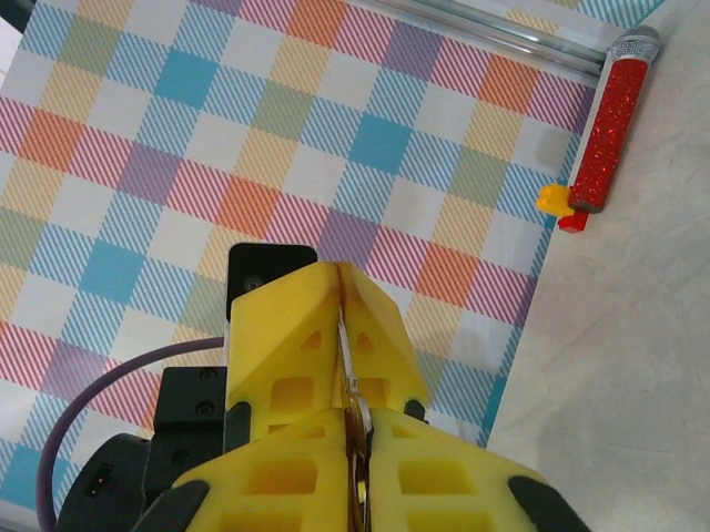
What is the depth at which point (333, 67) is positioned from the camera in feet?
2.442

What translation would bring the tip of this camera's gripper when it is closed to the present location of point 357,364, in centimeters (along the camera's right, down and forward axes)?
(0.0, -1.2, 1.1)

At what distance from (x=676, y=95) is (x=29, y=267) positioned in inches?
36.62

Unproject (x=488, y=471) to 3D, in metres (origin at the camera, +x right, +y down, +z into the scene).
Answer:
(0.021, 0.031, 0.065)

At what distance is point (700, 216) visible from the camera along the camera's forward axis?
0.372m

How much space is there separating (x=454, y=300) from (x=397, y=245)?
0.131 meters

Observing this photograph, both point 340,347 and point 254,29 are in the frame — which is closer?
point 340,347

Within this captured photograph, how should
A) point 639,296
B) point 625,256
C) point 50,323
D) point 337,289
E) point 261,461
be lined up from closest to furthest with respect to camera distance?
point 261,461 → point 337,289 → point 639,296 → point 625,256 → point 50,323

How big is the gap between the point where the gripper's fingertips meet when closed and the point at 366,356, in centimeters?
1.8

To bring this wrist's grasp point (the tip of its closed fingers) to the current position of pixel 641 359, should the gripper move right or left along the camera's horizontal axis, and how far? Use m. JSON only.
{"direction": "right", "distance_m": 0.259}

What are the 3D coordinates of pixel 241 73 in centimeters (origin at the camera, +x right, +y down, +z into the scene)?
(-18.5, -33.1, 74.0)

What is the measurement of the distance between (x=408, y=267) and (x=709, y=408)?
1.494ft

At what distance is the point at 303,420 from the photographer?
83 mm

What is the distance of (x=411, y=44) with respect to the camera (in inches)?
29.49

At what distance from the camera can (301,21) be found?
74.8cm

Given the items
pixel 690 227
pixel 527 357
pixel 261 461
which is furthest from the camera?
pixel 527 357

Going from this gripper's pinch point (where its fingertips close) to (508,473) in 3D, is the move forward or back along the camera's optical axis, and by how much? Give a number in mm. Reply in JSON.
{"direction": "back", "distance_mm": 28}

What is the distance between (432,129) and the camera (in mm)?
740

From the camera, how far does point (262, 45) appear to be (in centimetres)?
74.4

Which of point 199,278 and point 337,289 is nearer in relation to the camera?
point 337,289

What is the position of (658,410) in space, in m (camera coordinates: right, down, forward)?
(0.249, 0.116, 0.348)

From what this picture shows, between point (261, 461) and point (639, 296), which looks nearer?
point (261, 461)

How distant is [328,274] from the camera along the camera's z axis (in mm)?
102

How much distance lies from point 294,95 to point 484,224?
15.27 inches

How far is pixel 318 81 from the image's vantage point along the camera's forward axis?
742 millimetres

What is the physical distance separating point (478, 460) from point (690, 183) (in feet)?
1.491

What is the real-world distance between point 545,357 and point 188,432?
509 mm
